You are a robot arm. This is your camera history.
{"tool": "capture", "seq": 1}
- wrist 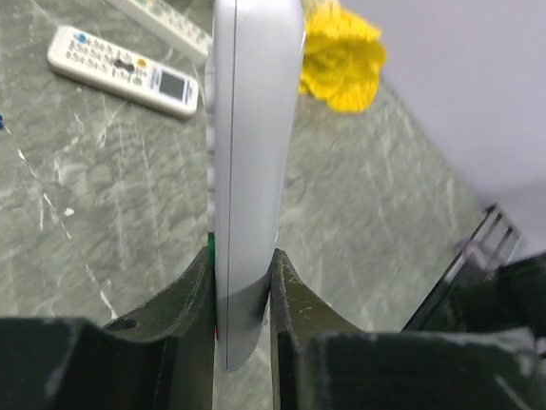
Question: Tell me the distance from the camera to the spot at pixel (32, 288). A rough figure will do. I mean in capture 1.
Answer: about 237 millimeters

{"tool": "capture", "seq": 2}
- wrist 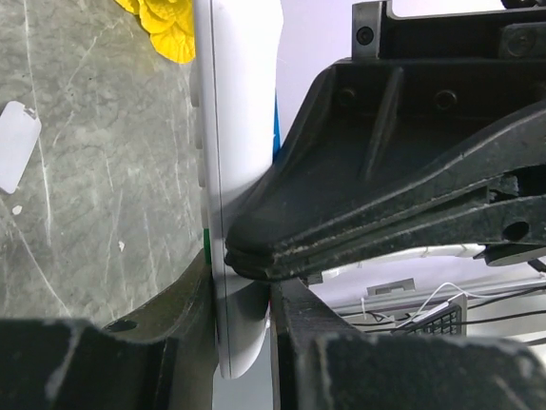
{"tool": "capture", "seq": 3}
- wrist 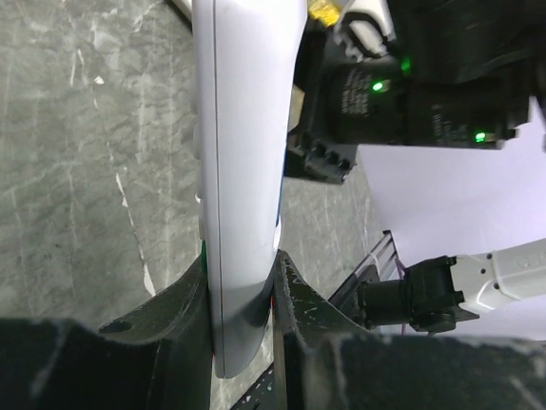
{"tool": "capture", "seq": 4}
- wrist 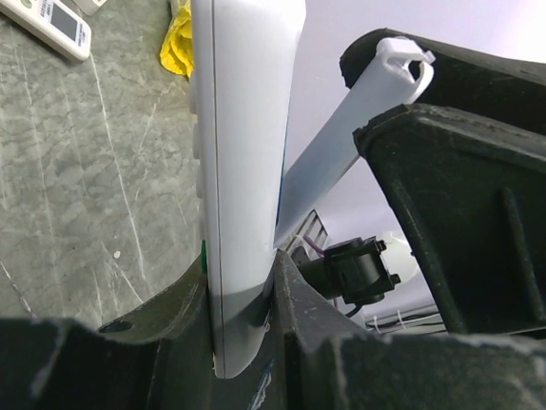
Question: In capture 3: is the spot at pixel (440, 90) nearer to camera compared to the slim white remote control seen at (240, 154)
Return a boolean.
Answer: false

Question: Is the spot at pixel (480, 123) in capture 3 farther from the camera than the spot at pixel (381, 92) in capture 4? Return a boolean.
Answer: true

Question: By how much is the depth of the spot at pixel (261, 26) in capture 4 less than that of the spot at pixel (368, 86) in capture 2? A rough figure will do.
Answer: 56 millimeters

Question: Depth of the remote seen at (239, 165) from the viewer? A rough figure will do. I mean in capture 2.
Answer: about 87 millimeters

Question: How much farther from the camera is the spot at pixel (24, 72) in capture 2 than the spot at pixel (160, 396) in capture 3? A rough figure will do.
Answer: 209 millimeters

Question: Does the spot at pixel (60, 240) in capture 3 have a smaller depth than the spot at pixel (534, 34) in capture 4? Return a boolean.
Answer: true

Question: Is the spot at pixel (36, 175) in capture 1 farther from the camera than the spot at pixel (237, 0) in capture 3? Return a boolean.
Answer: true

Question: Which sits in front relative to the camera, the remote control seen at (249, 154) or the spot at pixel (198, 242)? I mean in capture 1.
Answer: the remote control seen at (249, 154)

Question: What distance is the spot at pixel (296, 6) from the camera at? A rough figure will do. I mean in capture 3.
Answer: about 72 millimeters

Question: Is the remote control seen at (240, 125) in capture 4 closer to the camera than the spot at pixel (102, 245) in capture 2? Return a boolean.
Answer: true

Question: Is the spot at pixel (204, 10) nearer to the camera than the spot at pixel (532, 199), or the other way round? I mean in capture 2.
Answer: the spot at pixel (204, 10)

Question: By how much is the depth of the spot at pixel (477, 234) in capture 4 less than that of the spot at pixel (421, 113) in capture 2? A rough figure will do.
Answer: 24 millimeters

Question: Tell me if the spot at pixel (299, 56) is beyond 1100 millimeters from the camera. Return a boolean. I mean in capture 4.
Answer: false

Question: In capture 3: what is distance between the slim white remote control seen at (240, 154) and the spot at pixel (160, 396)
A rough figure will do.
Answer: about 50 millimeters

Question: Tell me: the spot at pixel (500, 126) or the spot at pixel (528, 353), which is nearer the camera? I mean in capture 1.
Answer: the spot at pixel (528, 353)

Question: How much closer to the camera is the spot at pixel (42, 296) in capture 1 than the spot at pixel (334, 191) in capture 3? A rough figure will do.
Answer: 343 millimeters

